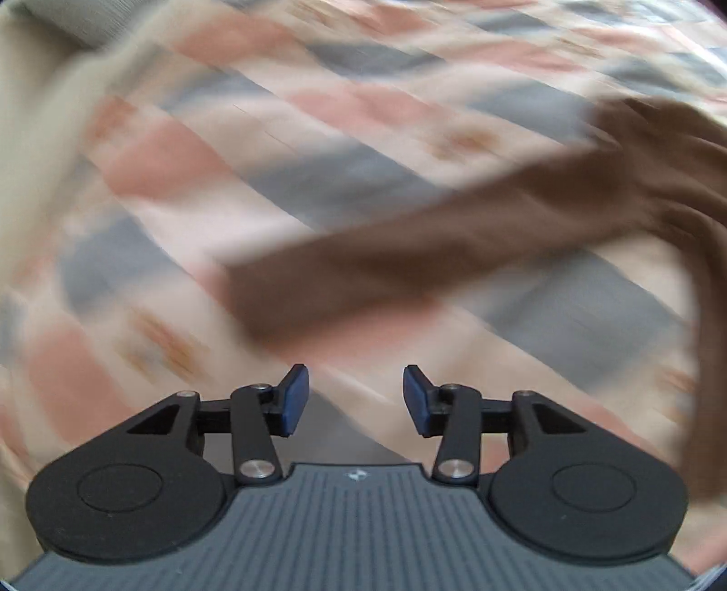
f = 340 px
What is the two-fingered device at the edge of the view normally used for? It is used for grasping and holding objects.
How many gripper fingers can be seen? Two fingers.
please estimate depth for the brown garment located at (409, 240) 27.2 cm
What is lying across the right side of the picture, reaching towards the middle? It is a piece of brown cloth that looks like a garment with a long sleeve.
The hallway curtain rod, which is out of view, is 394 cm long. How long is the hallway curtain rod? The hallway curtain rod is 394 cm long.
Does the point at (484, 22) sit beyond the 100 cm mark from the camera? no
